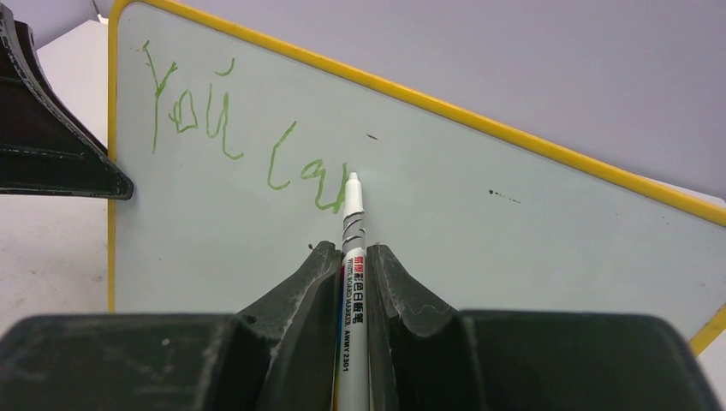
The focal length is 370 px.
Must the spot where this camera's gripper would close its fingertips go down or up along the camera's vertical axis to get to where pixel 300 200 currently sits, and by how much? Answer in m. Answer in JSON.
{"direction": "up", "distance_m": 0.021}

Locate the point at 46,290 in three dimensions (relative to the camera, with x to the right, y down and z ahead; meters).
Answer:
(-0.303, 0.083, 0.354)

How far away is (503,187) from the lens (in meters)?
0.172

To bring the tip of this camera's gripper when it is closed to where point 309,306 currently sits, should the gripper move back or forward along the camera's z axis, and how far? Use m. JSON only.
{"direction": "back", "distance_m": 0.069}

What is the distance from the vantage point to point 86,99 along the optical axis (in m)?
0.531

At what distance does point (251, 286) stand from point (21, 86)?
0.171 metres

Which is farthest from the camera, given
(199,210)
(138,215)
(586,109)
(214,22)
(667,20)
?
(586,109)

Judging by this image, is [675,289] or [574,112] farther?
[574,112]

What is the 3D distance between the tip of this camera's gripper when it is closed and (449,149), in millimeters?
69

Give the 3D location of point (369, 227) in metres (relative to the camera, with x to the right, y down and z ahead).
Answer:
(0.005, 0.012, 0.203)

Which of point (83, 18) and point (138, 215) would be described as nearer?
point (138, 215)

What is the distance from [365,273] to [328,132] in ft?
0.303

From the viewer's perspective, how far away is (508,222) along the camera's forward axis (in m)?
0.176

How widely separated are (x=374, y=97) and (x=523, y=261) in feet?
0.354

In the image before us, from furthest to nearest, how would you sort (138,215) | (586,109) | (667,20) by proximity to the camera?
(586,109) → (667,20) → (138,215)

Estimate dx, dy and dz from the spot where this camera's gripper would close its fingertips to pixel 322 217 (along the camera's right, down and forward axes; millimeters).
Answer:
(-19, -11, 62)

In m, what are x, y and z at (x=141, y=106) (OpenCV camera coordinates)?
(-0.140, -0.063, 0.236)

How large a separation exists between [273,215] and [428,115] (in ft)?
0.355

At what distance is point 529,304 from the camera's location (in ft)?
0.602

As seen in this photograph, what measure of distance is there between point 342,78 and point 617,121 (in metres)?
0.505

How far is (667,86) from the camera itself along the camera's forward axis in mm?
468

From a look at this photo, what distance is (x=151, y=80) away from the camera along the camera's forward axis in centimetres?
22.7

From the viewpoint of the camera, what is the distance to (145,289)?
0.941 feet

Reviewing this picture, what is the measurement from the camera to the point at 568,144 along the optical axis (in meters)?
0.573

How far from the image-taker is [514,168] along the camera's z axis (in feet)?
0.553

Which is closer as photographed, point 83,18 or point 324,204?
point 324,204

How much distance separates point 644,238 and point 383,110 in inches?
5.07
